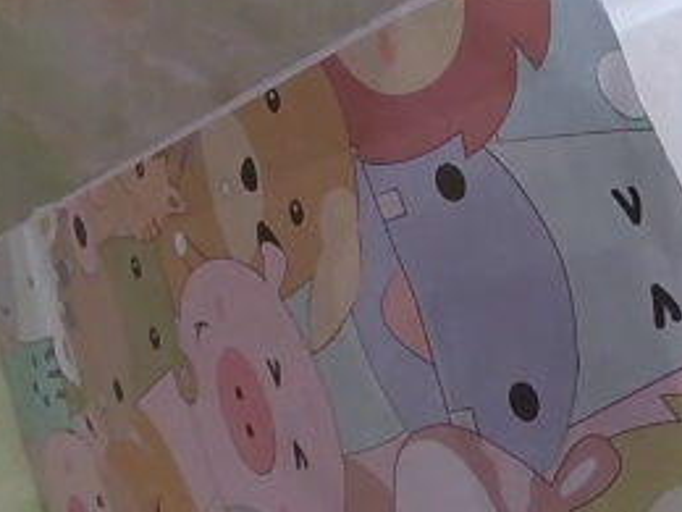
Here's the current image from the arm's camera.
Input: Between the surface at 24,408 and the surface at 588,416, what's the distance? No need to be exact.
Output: 235 mm
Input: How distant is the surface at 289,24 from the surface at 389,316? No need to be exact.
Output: 288 mm
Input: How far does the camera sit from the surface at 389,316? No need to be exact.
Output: 181 mm
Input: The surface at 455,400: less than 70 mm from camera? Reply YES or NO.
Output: NO
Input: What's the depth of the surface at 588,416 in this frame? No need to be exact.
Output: 156 mm
